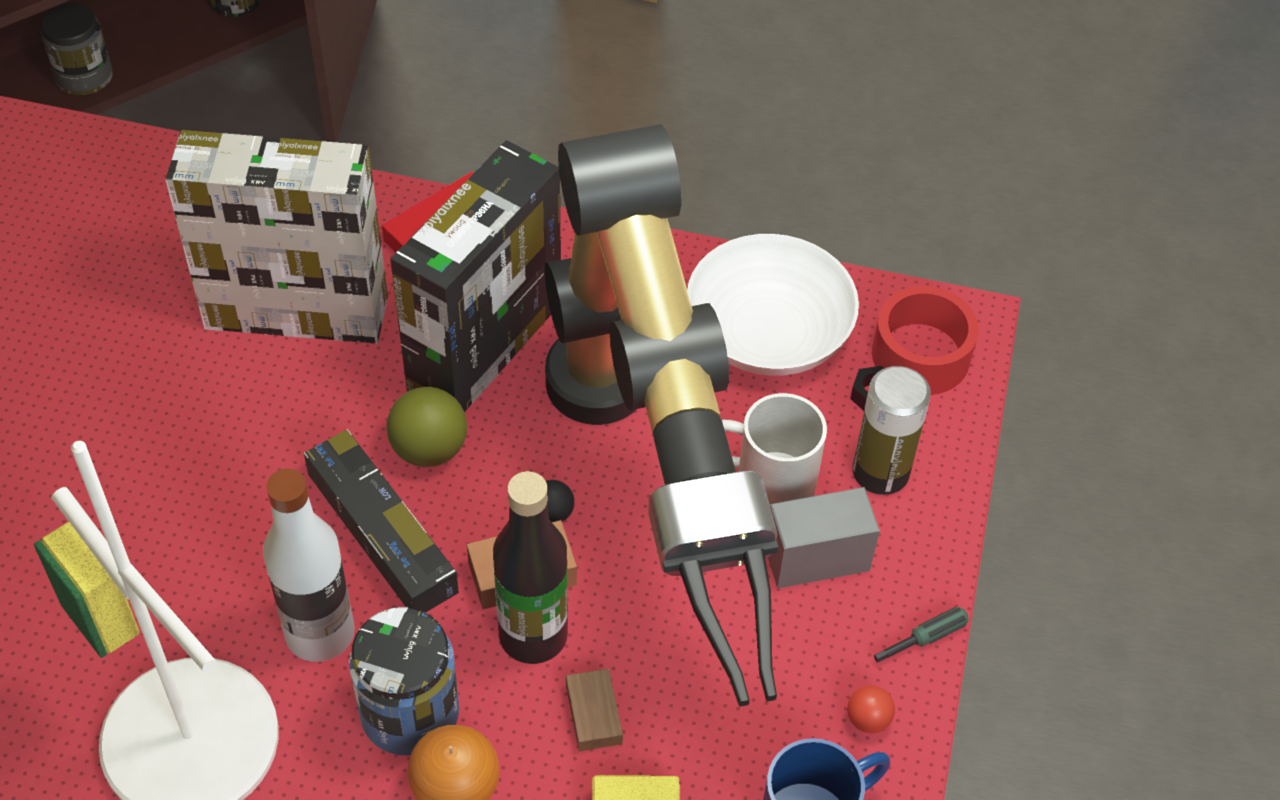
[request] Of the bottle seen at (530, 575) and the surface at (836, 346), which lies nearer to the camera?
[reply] The bottle seen at (530, 575).
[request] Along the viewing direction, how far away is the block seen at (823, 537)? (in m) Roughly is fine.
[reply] Around 1.6 m.
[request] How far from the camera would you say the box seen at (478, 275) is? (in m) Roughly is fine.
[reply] Around 1.7 m.
